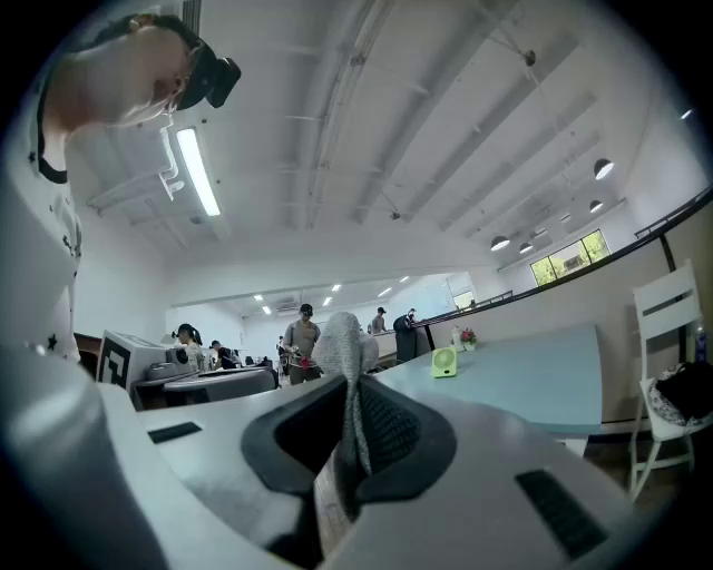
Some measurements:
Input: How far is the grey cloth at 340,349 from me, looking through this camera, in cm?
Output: About 10.6 cm.
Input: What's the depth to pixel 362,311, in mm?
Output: About 5237 mm.
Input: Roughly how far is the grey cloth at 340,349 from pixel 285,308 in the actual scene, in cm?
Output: About 634.7 cm.
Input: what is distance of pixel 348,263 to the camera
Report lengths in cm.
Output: About 333.8 cm.
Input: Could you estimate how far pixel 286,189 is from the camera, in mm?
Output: About 2372 mm.
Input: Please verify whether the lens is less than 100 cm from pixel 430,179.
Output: Nope.
